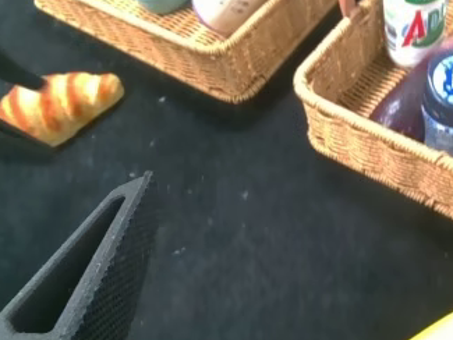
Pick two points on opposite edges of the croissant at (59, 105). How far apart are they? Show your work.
True size ~ 6.7 cm
Edge pixels: (50, 74), (70, 138)
Size in pixels = sqrt((70 - 50)**2 + (138 - 74)**2) = 67 px
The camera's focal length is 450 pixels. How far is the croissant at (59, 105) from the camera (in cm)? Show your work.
Depth = focal length * true size / size in pixels = 450 * 6.7 / 67 = 45.0 cm
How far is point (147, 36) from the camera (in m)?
0.447
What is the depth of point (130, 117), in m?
0.467
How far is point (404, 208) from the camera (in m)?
0.356
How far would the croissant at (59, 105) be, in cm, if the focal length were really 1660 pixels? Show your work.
Depth = focal length * true size / size in pixels = 1660 * 6.7 / 67 = 166.0 cm
